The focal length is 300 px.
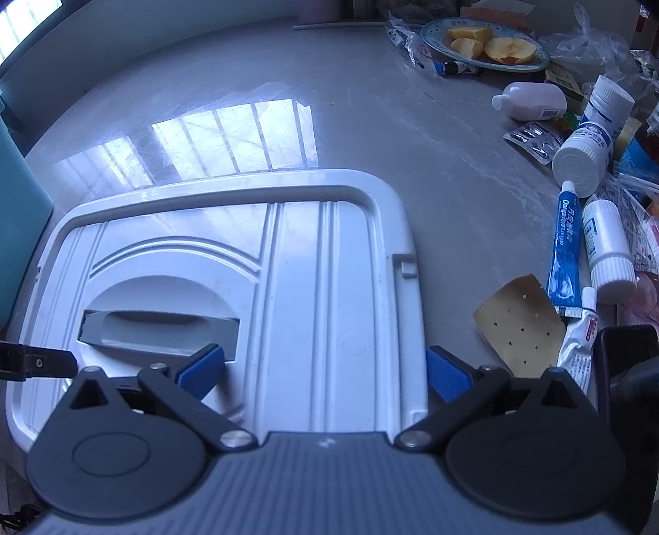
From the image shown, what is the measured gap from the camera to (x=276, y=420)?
12.6 centimetres

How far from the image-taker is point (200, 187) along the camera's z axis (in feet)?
0.657

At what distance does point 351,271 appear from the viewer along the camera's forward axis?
15.9 cm

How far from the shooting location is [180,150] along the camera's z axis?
0.252 m

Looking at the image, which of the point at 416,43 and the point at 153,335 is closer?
the point at 153,335

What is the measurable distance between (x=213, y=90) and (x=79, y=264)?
0.265 metres

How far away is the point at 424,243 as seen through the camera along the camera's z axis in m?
0.180

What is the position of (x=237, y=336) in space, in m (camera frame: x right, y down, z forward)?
(-0.046, 0.030, 0.148)

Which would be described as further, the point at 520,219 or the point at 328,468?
the point at 520,219

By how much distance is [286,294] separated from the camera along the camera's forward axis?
15.6cm

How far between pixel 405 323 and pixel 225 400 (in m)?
0.094

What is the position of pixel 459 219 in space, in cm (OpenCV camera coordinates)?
(8.6, -3.8, 18.7)

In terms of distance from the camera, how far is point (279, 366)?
138 mm

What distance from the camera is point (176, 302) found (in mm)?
159

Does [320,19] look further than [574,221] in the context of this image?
Yes

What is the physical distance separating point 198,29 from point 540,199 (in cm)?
73.8

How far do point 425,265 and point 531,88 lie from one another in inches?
9.01
